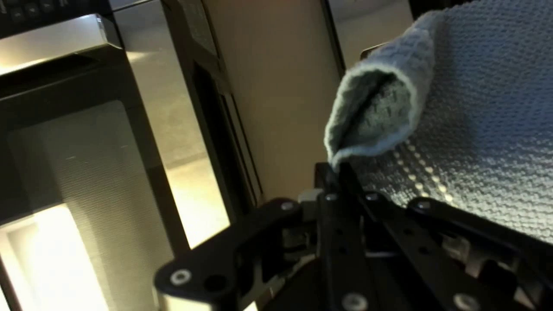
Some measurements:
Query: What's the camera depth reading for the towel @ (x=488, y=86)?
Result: Approximately 152 mm.
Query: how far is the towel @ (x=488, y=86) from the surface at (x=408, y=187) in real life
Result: Approximately 61 mm.
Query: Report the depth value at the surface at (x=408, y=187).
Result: Approximately 162 mm.
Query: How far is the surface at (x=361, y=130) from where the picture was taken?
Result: Approximately 153 mm.
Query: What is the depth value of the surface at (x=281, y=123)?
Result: Approximately 763 mm.
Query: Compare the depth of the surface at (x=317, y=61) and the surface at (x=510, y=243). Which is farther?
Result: The surface at (x=317, y=61).
